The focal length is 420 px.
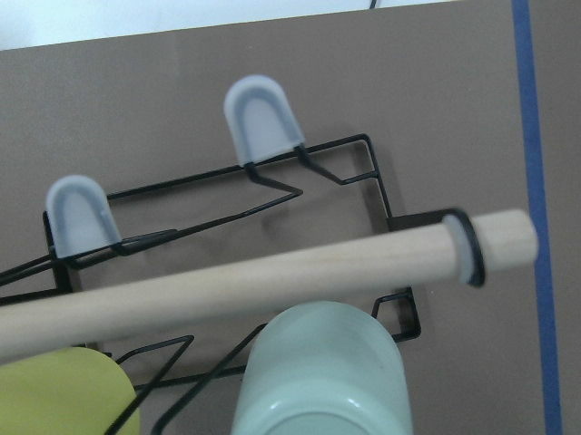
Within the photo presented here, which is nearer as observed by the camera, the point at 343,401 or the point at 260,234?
the point at 343,401

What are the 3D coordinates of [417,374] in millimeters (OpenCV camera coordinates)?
(81, 100, 271)

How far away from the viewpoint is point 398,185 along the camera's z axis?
10.74 inches

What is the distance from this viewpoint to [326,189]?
27.7 cm

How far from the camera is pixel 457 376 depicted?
268 mm

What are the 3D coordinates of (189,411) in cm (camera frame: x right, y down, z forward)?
(-6.9, 13.1, 28.7)

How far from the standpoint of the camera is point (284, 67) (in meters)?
0.282

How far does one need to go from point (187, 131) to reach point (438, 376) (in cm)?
23.0

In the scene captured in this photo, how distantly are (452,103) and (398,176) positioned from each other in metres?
0.058

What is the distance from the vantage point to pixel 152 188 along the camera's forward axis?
11.20 inches

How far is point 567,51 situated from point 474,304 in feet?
0.559

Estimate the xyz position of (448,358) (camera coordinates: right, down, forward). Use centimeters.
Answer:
(10.0, 8.9, 26.9)

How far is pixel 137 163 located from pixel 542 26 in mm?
279

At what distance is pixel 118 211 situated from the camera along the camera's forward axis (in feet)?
0.950

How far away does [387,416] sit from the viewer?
126mm

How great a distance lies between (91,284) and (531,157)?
0.991 ft

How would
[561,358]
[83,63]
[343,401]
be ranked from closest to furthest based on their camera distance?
[343,401] < [561,358] < [83,63]

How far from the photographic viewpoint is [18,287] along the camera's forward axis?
0.294 metres

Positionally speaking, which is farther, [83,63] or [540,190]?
[83,63]

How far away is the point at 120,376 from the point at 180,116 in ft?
0.564

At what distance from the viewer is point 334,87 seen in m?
0.278

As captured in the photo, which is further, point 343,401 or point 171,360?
point 171,360

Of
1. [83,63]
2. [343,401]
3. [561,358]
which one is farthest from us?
[83,63]
